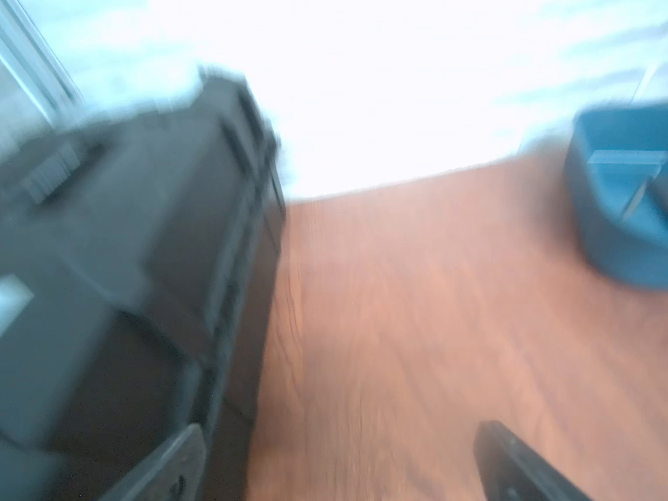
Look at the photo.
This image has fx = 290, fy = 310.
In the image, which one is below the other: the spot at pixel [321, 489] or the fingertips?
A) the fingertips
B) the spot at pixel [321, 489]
B
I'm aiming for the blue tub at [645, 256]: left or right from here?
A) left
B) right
B
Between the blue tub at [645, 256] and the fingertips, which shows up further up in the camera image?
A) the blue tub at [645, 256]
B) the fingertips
A
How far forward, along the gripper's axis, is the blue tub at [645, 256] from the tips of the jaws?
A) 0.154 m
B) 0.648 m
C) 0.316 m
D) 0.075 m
A
